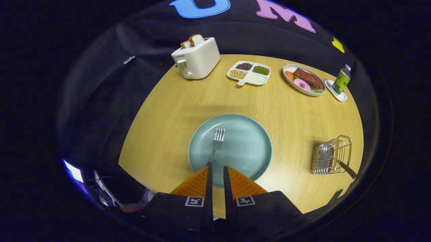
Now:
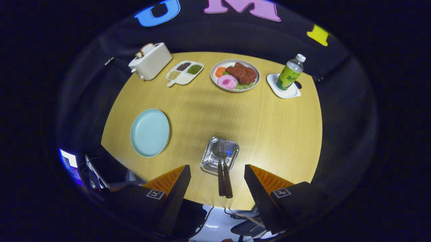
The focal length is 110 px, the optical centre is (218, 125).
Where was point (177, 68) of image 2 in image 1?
[238, 68]
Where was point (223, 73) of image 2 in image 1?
[293, 77]
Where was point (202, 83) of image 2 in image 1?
[278, 85]
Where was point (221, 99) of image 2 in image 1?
[305, 103]
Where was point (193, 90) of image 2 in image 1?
[272, 92]
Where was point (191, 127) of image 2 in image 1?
[290, 134]
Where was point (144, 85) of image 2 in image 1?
[191, 86]
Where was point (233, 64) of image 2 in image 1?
[295, 69]
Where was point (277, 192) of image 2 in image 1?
on the gripper
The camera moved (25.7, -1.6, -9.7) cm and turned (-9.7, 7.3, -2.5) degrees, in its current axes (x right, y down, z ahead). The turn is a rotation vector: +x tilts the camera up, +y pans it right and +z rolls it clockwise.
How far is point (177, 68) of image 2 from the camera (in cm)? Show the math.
Same point in image 1: (238, 68)
Lens distortion: too large to triangulate
Depth by eye ≈ 46.4 cm
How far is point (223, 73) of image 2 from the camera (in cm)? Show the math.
Same point in image 1: (293, 77)
Lens distortion: too large to triangulate
Depth by eye ≈ 42.5 cm
